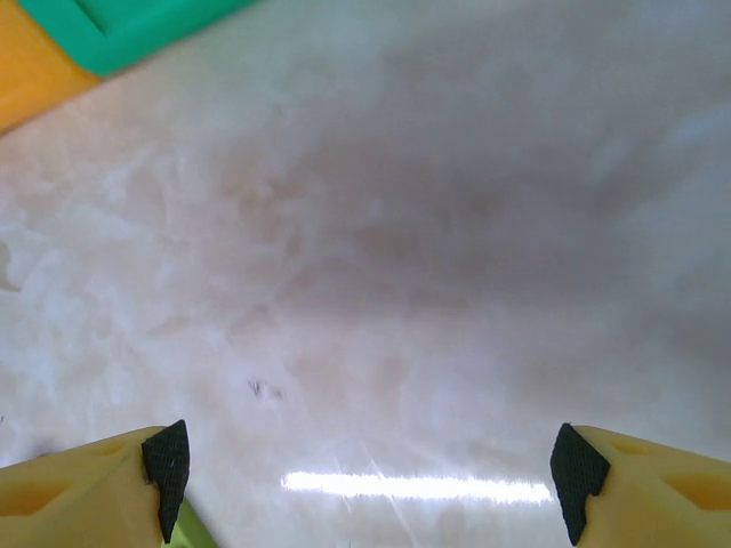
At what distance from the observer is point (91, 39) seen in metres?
0.132

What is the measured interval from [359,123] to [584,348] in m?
0.095

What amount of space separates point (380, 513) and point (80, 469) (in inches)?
4.14

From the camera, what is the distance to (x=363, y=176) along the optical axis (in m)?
0.144

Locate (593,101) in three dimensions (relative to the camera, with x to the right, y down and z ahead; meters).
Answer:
(0.061, -0.048, 0.120)

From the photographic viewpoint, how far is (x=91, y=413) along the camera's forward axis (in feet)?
0.643

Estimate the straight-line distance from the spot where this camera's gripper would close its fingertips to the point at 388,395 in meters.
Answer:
0.053

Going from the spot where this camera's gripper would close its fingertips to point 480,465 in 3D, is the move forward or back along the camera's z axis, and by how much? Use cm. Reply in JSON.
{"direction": "forward", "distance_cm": 4.4}

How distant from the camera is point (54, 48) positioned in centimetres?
13.6

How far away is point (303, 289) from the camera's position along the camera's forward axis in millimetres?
155

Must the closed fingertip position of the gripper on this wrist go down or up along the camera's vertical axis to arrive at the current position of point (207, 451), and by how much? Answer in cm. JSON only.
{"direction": "down", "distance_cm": 3.2}

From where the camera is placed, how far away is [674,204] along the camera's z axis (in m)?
0.115

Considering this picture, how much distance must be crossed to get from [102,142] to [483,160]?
0.504 ft

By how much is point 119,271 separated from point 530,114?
165mm

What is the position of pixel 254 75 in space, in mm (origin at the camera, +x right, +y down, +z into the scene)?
(-39, -71, 156)

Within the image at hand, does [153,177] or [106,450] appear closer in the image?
[106,450]

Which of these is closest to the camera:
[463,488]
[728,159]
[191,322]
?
[728,159]

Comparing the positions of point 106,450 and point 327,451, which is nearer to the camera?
point 106,450

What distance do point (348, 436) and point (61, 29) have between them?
0.502 ft

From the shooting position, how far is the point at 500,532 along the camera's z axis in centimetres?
13.6

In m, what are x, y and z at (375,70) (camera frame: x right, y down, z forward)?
(0.003, -0.066, 0.141)

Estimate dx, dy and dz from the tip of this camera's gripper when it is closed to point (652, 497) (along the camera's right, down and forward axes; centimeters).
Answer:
(4.0, -0.5, -3.1)

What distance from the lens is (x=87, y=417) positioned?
0.197m

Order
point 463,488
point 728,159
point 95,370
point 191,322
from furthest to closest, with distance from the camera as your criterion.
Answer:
point 95,370, point 191,322, point 463,488, point 728,159

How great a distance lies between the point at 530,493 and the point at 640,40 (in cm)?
12.9

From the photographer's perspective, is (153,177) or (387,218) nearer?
(387,218)

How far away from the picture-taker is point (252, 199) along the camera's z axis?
159 millimetres
